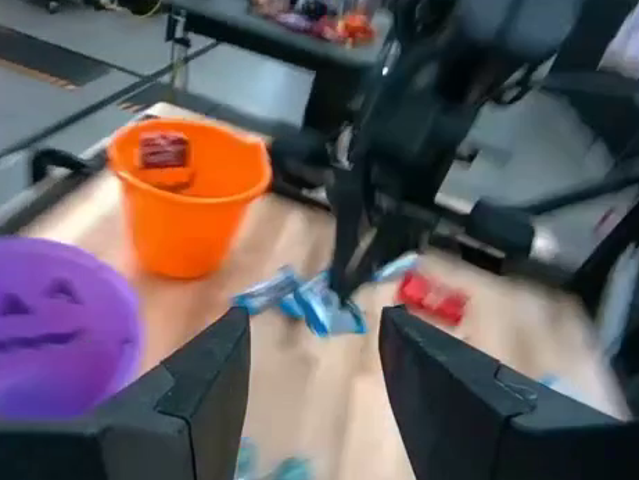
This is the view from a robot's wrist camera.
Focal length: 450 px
**Along the viewing direction, how far away is the surface at 76,236?**
500 mm

**Along the viewing direction, how far away is the surface at 308,340?**
491 mm

**Along the viewing direction, how far away is the surface at 250,454?**
370 mm

**Along the viewing direction, how far away is the surface at 548,307?**
681 mm

**Along the viewing direction, how far away is the surface at 40,133?**
2091 mm

**Along the viewing direction, how far away is the surface at 438,421?**
78 mm

